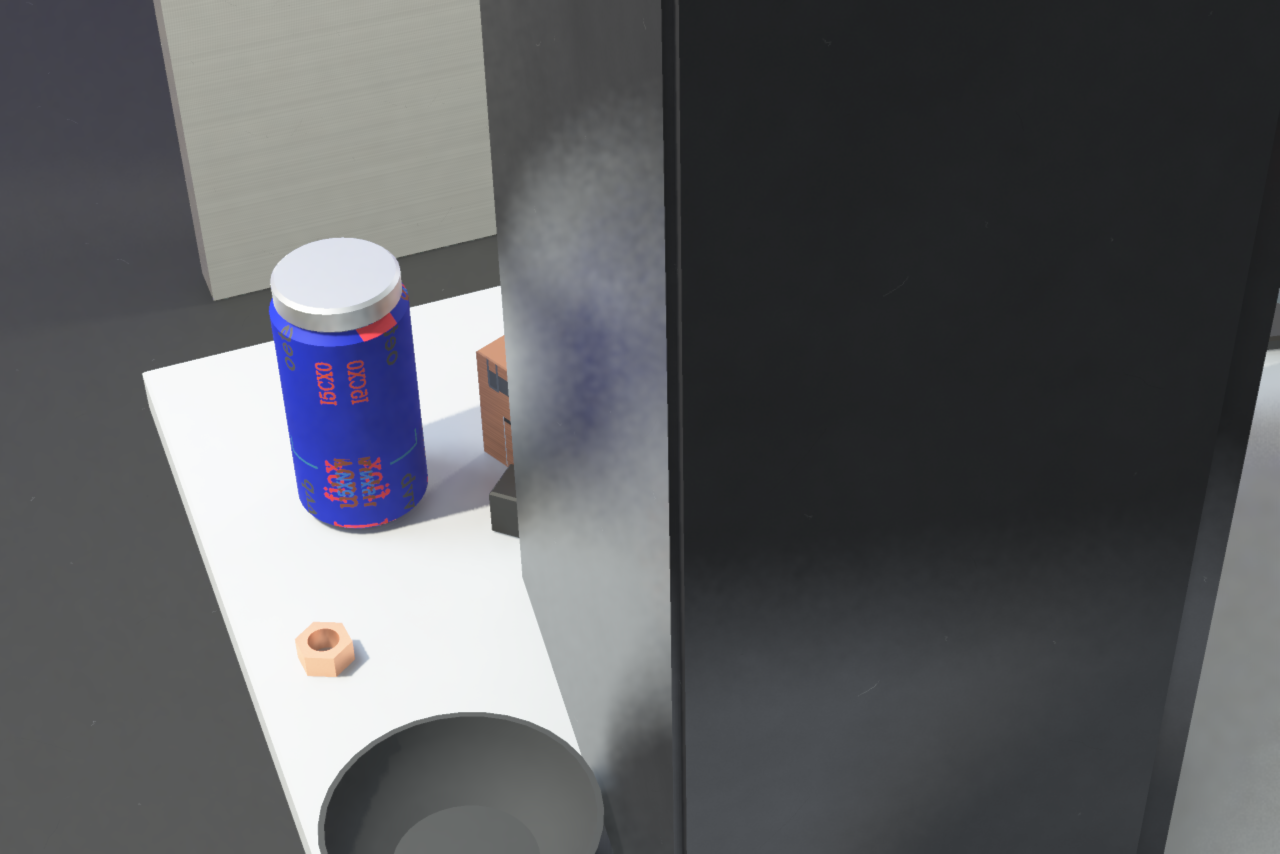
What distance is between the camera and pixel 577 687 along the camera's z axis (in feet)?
3.406

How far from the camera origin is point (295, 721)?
1089 mm

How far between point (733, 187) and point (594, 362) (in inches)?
7.24

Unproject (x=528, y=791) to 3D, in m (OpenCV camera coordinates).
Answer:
(-0.052, 0.171, 1.035)

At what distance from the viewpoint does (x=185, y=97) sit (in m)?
2.528

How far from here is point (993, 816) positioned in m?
0.891

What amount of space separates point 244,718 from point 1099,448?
1534 millimetres

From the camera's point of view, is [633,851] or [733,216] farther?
[633,851]

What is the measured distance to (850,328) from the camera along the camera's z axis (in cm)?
70.9

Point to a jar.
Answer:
(349, 382)

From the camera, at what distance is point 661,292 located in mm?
694

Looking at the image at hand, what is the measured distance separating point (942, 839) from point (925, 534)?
0.173 meters

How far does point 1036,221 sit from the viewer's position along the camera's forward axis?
702 mm

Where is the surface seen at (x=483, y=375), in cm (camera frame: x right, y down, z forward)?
(-8.6, -2.8, 120.5)

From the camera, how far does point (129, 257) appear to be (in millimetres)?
2791

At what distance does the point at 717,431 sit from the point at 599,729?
1.009ft

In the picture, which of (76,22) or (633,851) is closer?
(633,851)

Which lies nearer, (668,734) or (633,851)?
(668,734)
